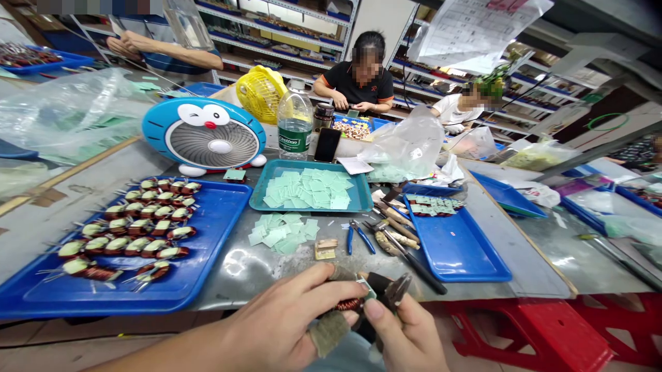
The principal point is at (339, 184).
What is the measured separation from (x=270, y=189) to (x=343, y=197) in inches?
8.66

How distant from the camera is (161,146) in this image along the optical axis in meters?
0.355

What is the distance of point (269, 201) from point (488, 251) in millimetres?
705

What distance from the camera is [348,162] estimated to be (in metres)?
0.594

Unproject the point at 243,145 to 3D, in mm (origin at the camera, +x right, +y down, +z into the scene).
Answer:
(-256, -138, 437)

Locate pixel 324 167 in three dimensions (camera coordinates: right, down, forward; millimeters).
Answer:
(-54, -81, 597)

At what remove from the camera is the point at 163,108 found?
1.033 ft

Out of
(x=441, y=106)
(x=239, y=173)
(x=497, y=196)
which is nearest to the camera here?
(x=239, y=173)

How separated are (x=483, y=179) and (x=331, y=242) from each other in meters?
0.866

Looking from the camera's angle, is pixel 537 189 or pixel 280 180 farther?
pixel 537 189

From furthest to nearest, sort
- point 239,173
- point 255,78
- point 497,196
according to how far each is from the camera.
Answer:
1. point 497,196
2. point 255,78
3. point 239,173

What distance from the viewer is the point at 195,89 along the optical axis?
2.691 ft

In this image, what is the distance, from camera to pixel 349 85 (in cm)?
107.2

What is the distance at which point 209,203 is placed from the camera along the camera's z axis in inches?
16.52

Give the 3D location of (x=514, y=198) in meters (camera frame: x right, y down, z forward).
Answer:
(0.836, 0.093, 0.781)

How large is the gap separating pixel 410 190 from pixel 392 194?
13.0 centimetres

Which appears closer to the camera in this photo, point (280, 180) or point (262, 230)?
point (262, 230)

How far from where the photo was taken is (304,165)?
0.576m

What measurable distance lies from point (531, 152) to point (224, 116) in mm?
1290

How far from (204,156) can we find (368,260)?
539 millimetres

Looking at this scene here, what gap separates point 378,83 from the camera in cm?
104.9

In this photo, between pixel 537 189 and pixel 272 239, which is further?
pixel 537 189

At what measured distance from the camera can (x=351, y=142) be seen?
0.636m
